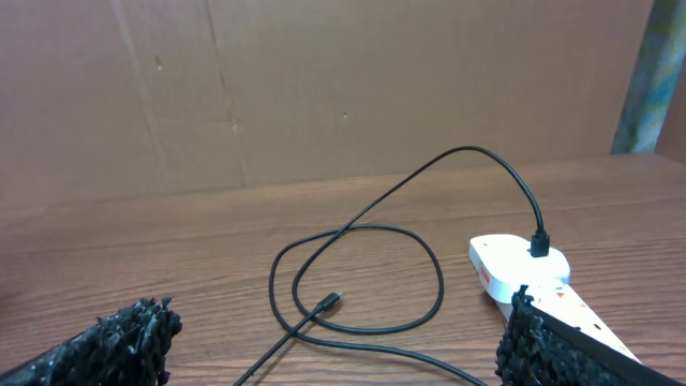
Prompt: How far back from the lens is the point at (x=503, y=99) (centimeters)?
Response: I'd say 58.9 centimeters.

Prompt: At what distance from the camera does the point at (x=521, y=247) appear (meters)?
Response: Maybe 0.318 meters.

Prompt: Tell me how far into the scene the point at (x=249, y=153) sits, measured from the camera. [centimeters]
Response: 62.4 centimeters.

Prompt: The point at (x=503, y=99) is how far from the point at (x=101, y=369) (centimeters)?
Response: About 64.4 centimeters apart.

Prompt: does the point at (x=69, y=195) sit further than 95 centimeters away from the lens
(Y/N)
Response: N

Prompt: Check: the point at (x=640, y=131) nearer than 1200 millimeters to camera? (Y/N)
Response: Y

